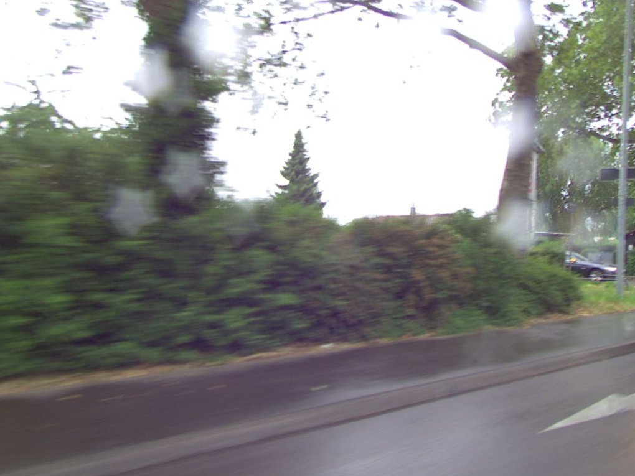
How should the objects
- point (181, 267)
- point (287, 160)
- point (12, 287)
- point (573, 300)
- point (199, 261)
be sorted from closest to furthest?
point (12, 287) → point (181, 267) → point (199, 261) → point (573, 300) → point (287, 160)

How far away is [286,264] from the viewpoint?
8.59m

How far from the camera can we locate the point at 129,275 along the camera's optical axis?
7138mm

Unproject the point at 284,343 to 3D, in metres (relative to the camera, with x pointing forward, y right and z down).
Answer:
(8.70, -0.47, 1.44)

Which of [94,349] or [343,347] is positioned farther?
[343,347]

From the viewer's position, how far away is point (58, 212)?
685 centimetres

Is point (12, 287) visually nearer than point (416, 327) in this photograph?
Yes

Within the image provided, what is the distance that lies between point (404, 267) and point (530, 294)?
13.4 feet

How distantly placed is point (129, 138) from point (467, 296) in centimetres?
711

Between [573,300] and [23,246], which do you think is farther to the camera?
[573,300]

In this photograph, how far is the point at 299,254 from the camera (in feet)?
27.6

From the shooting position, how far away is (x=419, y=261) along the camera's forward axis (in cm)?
1063

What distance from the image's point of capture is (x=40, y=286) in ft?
21.4

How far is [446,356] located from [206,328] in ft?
15.8

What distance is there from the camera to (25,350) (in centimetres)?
624

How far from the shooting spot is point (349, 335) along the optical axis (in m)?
9.50

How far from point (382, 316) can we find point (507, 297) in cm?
305

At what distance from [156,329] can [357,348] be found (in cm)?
300

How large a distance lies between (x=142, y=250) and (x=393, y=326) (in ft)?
14.7

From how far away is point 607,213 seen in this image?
52.1 meters

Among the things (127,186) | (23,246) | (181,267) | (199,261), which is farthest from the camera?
(199,261)

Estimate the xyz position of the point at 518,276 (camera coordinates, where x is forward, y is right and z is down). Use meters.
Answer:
(13.42, 4.31, 0.80)

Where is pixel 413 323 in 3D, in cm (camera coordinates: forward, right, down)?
(1022, 157, 136)
